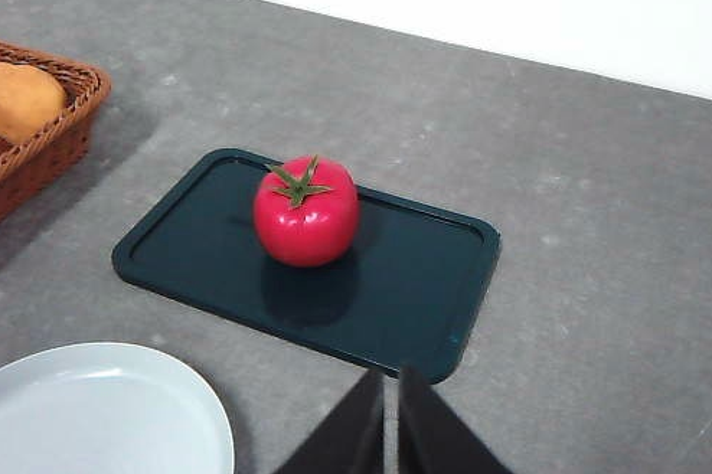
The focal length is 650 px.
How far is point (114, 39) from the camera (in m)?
0.73
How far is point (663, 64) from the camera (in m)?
0.70
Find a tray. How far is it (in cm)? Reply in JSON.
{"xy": [412, 285], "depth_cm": 48.5}
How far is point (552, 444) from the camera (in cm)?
40.4
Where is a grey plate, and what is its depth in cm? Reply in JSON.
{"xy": [61, 458], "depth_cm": 37.7}
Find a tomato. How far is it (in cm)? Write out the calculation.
Location: (306, 211)
Opposite edges: (306, 157), (306, 267)
Size in the image = 267 - 157 = 110 px
True size ≈ 8.3 cm
Distance = focal length × true size / size in the image = 650 × 8.3 / 110 = 49.0 cm
